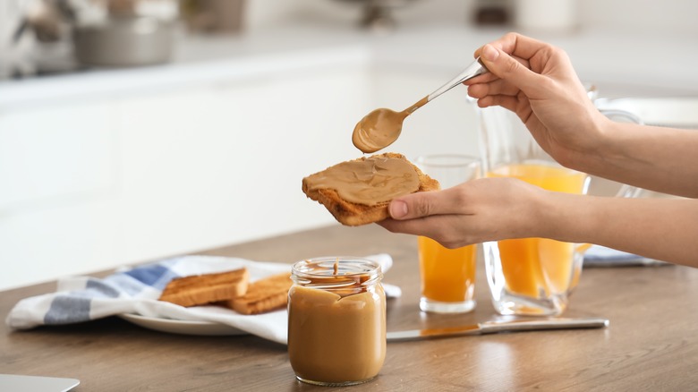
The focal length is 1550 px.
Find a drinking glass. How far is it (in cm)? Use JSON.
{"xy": [442, 259], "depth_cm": 146.0}
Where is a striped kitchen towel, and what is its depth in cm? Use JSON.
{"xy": [148, 291], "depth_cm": 147.3}
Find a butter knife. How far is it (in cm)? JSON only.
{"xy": [498, 328], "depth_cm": 140.3}
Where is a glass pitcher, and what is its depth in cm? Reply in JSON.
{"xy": [533, 257], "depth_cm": 144.5}
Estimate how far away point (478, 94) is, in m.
1.49
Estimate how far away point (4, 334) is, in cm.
141.1
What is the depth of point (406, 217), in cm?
128.7
